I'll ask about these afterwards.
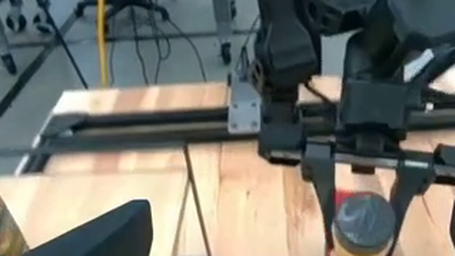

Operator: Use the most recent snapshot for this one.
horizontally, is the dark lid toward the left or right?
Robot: Right.
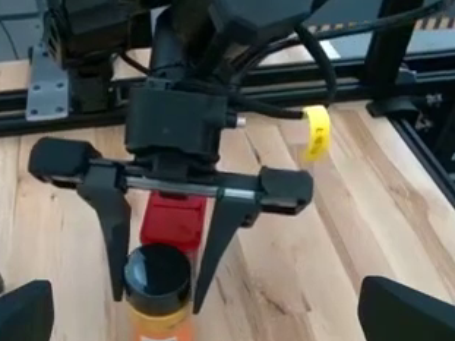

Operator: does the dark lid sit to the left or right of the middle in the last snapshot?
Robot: Left.
